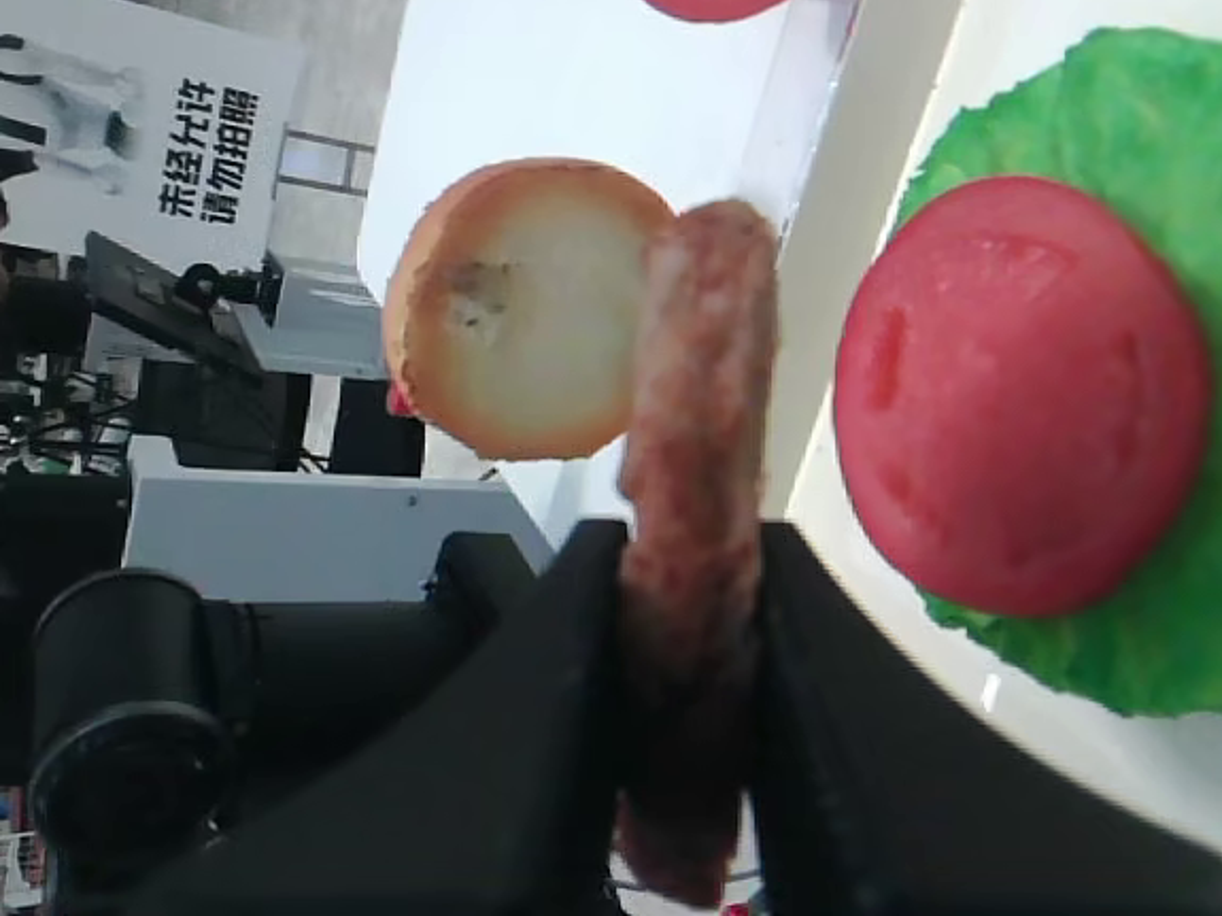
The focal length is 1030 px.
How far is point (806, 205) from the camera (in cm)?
26.7
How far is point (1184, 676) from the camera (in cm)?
17.5
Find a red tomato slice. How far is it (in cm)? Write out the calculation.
Pixel: (1021, 396)
Edge pixels: (876, 547), (1154, 254)
Apparent span = sqrt((1154 - 876)**2 + (547 - 254)**2) = 404 px
True span ~ 7.8 cm
Depth = focal length * true span / apparent span = 1030 * 7.8 / 404 = 19.9 cm
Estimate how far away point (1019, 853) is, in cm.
5.7
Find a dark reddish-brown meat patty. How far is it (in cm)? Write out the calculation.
Pixel: (698, 447)
Edge pixels: (624, 548), (759, 556)
Apparent span = sqrt((759 - 624)**2 + (556 - 548)**2) = 135 px
True span ~ 1.3 cm
Depth = focal length * true span / apparent span = 1030 * 1.3 / 135 = 9.9 cm
